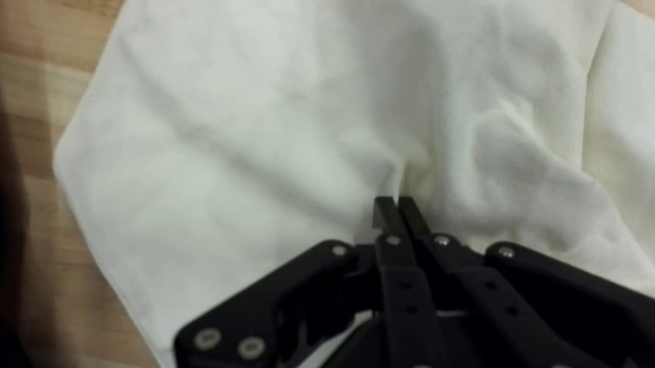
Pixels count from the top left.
<question>What distance is the surface at (x=540, y=121) from the camera at?</question>
<answer>Looks like 167 millimeters.</answer>
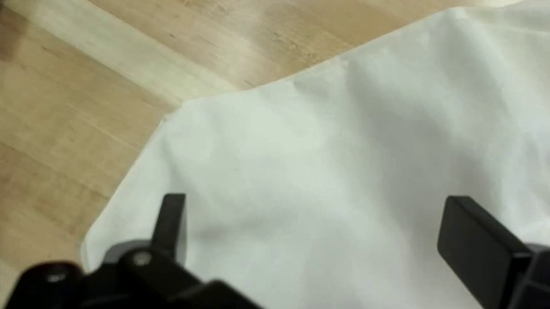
<question>What distance is the surface at (x=259, y=175) from the camera at?</question>
<answer>Looks like 221 millimeters.</answer>
